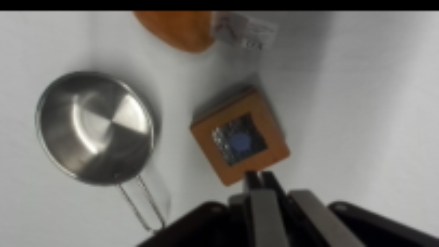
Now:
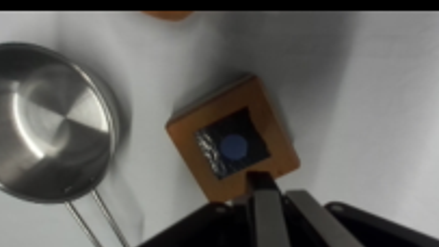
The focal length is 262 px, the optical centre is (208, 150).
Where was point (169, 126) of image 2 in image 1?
[192, 127]
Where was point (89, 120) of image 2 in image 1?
[129, 123]
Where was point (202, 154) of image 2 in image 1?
[217, 148]
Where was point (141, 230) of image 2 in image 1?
[169, 208]
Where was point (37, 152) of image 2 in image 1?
[91, 149]
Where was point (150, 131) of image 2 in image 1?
[175, 130]
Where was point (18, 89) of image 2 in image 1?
[77, 101]
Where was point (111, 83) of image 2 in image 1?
[146, 95]
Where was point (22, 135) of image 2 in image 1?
[79, 136]
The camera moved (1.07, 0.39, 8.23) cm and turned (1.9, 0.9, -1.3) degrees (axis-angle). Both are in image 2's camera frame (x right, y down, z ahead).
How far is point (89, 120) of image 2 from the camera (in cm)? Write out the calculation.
Match in image 1: (129, 123)
Lens distortion: small
With the camera's turn undone = (129, 123) rotated by (-1.9, -0.9, 1.3) degrees = (125, 130)
Shift in x = 125 − 89 = 36 px
Pixels from centre = 125 − 208 = -83 px
Depth = (focal length × move right − pixels from centre × move ahead) ÷ shift = (262 × 1.07 − (-83) × 8.23) ÷ 36 = (280.34 − (-683.09)) ÷ 36 = 963.43 ÷ 36 = 26.8 cm
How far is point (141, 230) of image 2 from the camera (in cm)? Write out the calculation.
Match in image 1: (169, 208)
Lens distortion: small
With the camera's turn undone = (169, 208) rotated by (-1.9, -0.9, 1.3) degrees = (163, 216)
Shift in x = 163 − 141 = 22 px
Pixels from centre = 163 − 208 = -45 px
Depth = (focal length × move right − pixels from centre × move ahead) ÷ shift = (262 × 1.07 − (-45) × 8.23) ÷ 22 = (280.34 − (-370.35)) ÷ 22 = 650.69 ÷ 22 = 29.6 cm
